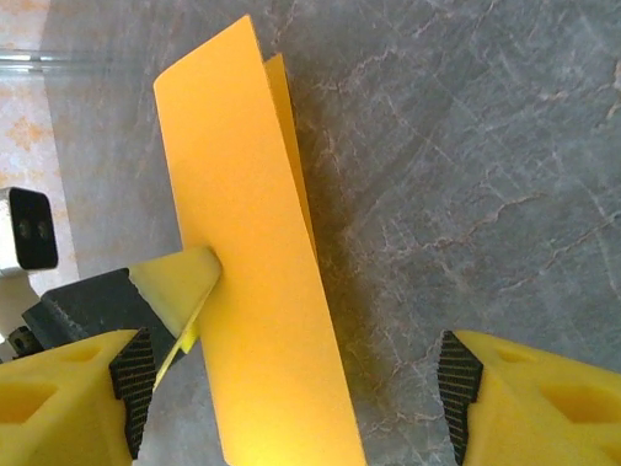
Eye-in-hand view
<question>Would the tool's pointing direction hit within 3 cm of the folded paper at pixel 242,252?</question>
<answer>No</answer>
<question>How far must the jaws travel forward to reach the level of the folded paper at pixel 242,252?</question>
<answer>~10.6 cm</answer>
